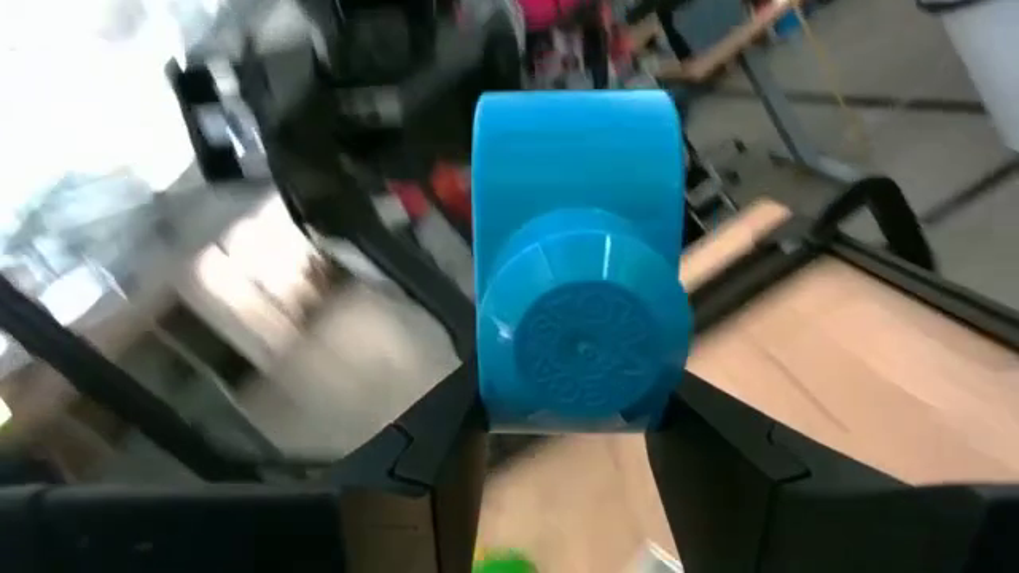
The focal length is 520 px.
I'd like to know the width of the blue brick seen at [577, 261].
Approx. 0.032 metres.
Give me the longest visible dimension of the blue brick seen at [577, 261].
Approx. 0.056 metres.
How far is the blue brick seen at [577, 261] from me, looking through this camera?
Approx. 0.070 metres.
